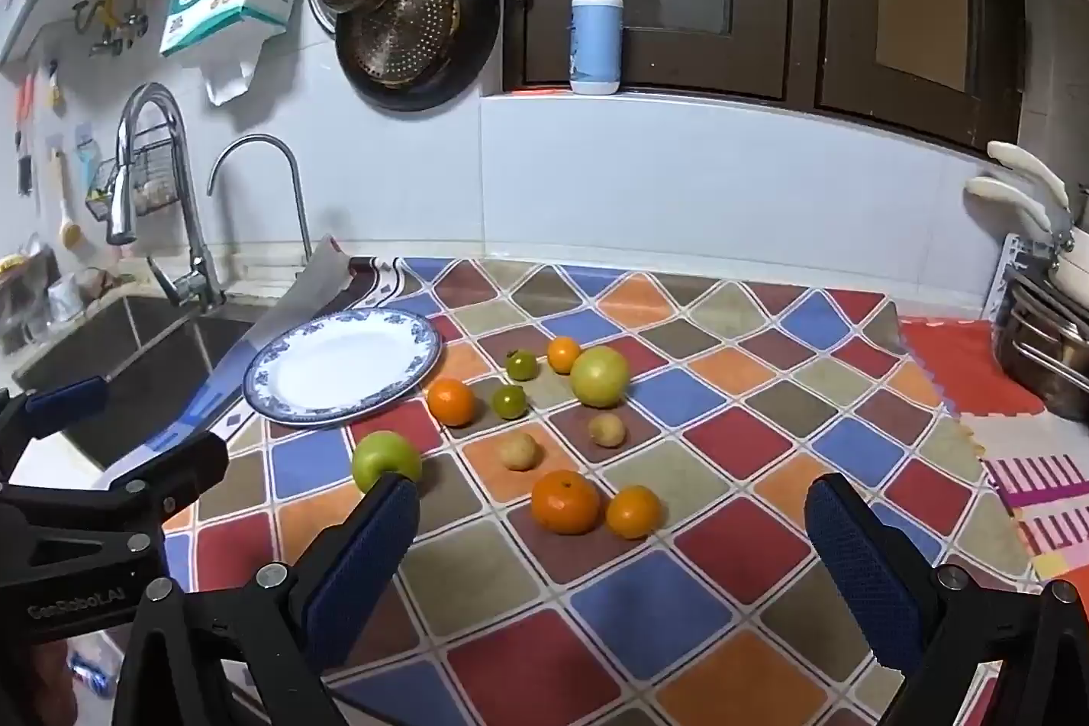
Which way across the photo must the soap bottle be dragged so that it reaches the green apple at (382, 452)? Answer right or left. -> Left.
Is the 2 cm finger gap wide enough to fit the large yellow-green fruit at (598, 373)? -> No.
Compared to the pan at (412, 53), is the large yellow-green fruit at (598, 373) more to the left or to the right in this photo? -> Right.
